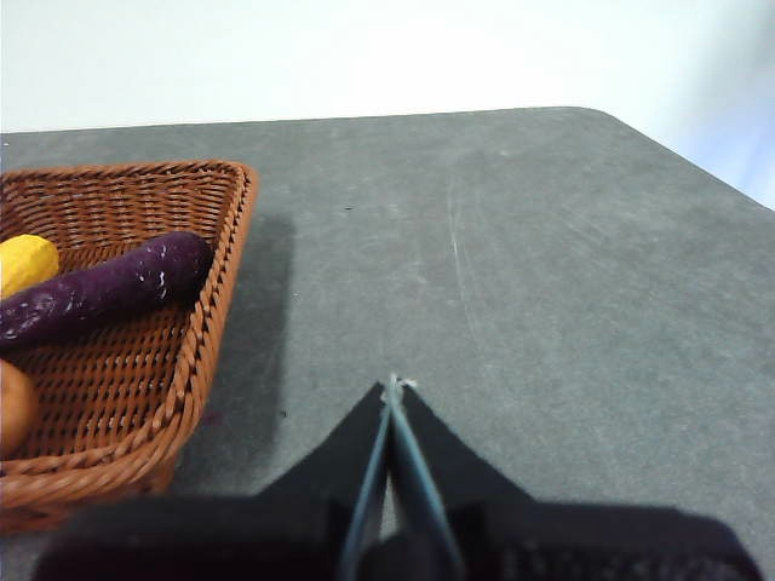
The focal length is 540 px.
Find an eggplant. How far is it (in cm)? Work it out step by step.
Location: (162, 271)
Edges: (94, 267), (112, 321)
Size in the image = sqrt((112 - 94)**2 + (321 - 267)**2) = 57 px
Real size ~ 3.0 cm
Distance from the camera = focal length * real size / size in the image = 540 * 3.0 / 57 = 28.4 cm
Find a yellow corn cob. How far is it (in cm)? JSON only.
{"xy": [28, 257], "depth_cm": 32.2}
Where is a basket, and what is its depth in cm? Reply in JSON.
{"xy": [125, 387], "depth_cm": 28.3}
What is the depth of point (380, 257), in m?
0.417
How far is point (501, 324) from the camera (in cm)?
34.8
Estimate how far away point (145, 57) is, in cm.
64.3
